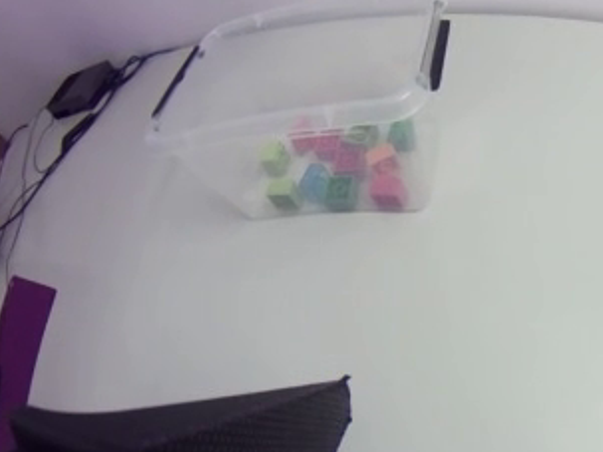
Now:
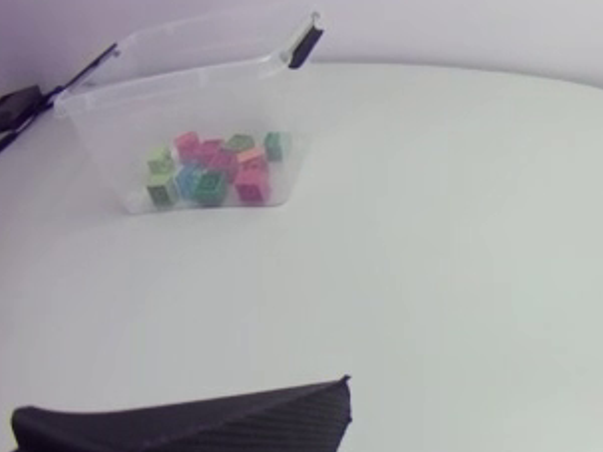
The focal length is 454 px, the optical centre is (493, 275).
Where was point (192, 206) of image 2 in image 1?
[320, 210]
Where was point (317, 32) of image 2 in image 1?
[445, 25]
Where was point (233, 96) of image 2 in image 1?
[366, 128]
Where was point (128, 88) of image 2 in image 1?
[235, 126]
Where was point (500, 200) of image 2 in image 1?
out of view
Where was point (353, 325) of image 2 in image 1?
[513, 353]
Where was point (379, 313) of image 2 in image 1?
[537, 340]
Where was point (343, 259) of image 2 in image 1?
[496, 278]
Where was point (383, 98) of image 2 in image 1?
[509, 63]
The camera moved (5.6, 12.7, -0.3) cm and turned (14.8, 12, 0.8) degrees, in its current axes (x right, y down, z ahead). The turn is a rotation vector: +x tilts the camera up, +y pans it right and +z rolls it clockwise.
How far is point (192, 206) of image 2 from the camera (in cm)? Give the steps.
Match in image 1: (320, 210)
Lens distortion: too large to triangulate
Depth ≈ 42.1 cm
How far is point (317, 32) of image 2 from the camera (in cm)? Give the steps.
Match in image 1: (445, 25)
Lens distortion: too large to triangulate
Depth ≈ 39.7 cm
